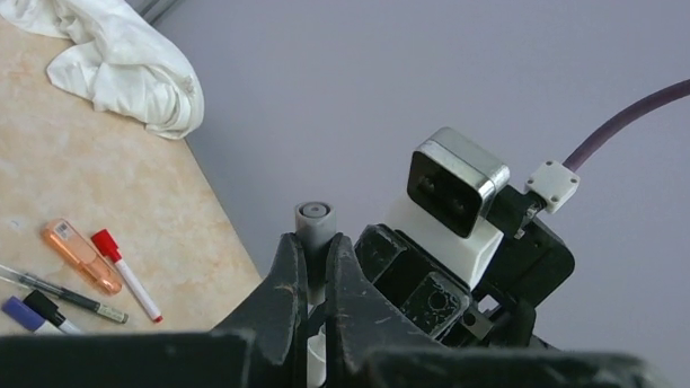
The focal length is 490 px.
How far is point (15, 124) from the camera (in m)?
0.468
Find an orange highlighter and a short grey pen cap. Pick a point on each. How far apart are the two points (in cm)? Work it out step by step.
Orange highlighter: at (81, 256), depth ≈ 43.0 cm
Short grey pen cap: at (315, 222), depth ≈ 13.7 cm
Gap in the image plane ≈ 21.6 cm
Depth gap = 43.0 - 13.7 = 29.3 cm
Total distance = sqrt(gap in the image plane^2 + depth gap^2) = sqrt(21.6^2 + 29.3^2) = 36.4 cm
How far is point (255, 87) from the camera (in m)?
0.760
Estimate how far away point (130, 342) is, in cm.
3.5
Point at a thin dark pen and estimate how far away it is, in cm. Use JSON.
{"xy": [53, 290], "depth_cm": 39.5}
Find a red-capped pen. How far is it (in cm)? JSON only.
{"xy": [125, 273], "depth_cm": 46.8}
